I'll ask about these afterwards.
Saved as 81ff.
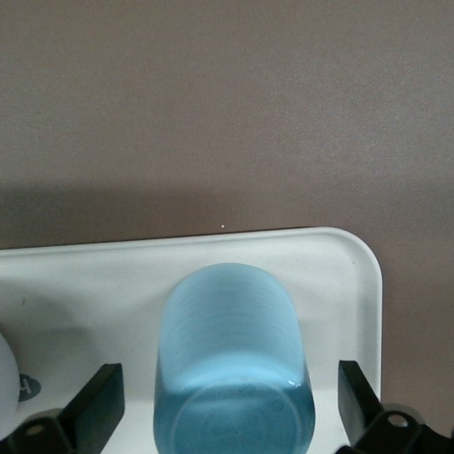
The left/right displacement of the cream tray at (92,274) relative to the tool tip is 0.074 m to the left.
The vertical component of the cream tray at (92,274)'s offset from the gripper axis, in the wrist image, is 0.038 m up.
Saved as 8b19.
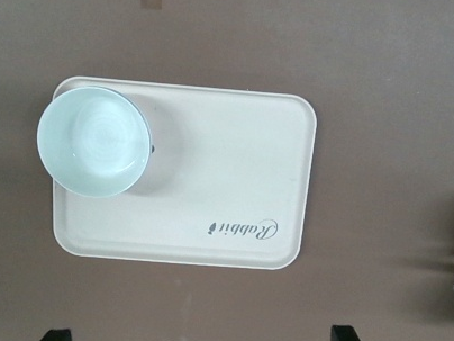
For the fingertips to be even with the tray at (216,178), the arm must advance 0.369 m.
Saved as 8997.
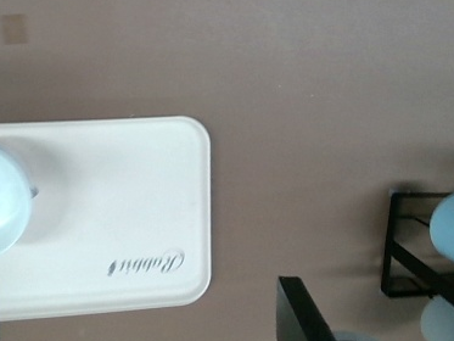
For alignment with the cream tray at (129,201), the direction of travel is left.
